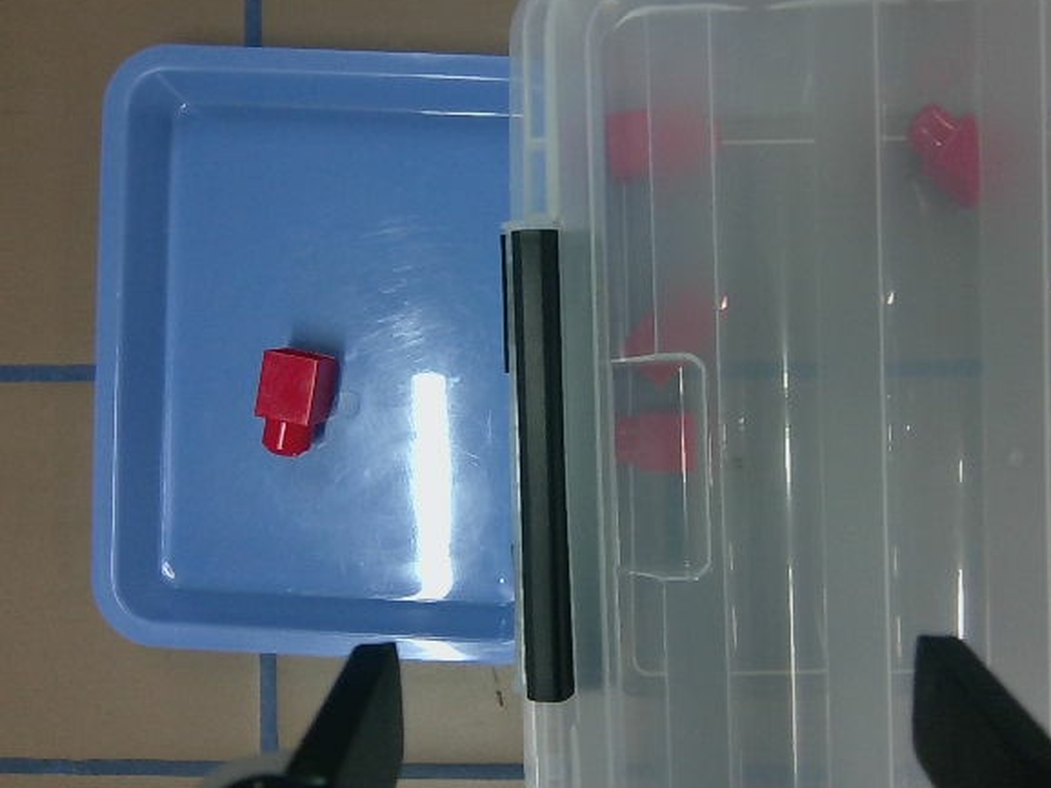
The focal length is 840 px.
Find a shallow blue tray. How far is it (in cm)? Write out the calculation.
Position in the image: (300, 197)
Opposite edges: (301, 653), (316, 52)
Apparent size = √((316 − 301)² + (653 − 52)²) = 601 px
Real size ≈ 33.2 cm
Depth = focal length × real size ÷ apparent size = 840 × 33.2 ÷ 601 = 46.4 cm
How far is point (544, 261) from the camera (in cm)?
30.4
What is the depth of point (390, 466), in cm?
48.9
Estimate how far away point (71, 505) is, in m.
0.50
